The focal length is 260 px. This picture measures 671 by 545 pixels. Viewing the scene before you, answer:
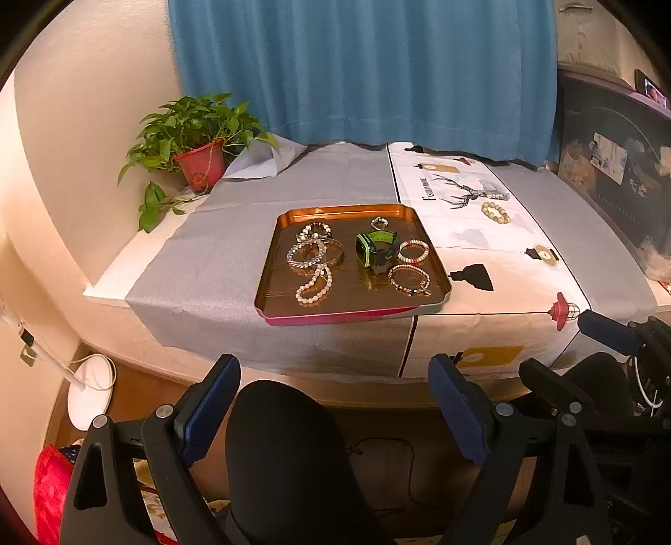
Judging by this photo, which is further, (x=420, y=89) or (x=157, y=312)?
(x=420, y=89)

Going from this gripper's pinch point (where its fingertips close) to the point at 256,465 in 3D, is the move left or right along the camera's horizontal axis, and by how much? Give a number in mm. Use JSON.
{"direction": "left", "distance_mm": 72}

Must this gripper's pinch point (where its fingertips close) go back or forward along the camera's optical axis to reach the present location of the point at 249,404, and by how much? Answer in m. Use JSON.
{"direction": "forward", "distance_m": 0.118}

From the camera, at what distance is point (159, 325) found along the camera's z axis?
40.8 centimetres

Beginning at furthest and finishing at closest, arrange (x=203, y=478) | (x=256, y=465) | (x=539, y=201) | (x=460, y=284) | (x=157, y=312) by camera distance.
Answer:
(x=203, y=478), (x=539, y=201), (x=157, y=312), (x=460, y=284), (x=256, y=465)

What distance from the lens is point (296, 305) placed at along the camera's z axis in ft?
1.095

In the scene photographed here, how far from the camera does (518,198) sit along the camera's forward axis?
510 mm

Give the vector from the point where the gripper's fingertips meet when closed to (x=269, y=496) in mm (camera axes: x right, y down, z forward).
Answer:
(-56, 150, 34)

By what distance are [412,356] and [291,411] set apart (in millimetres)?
200

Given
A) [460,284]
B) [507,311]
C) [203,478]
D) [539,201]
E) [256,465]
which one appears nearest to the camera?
[256,465]

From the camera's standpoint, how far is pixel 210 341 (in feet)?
1.317

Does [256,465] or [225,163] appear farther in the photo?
[225,163]

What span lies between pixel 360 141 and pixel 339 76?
23.9cm

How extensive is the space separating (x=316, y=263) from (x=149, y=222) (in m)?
0.516

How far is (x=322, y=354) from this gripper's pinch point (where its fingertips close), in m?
0.254

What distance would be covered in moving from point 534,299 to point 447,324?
0.504 feet

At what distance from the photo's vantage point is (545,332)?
29.1 cm

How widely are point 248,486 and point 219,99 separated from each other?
2.551 ft

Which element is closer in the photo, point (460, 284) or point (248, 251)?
point (460, 284)

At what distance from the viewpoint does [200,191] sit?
654 millimetres

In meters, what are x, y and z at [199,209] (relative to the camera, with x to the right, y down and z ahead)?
(-0.348, -0.195, 0.585)

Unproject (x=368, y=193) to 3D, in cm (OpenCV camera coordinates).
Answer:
(7.7, -20.1, 53.9)

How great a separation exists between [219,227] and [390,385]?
0.521 m

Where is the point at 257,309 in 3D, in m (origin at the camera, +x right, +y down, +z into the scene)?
(-0.096, 0.031, 0.313)

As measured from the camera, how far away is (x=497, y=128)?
1.853 feet

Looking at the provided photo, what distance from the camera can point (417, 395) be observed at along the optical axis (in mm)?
592

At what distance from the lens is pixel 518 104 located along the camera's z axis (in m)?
0.492
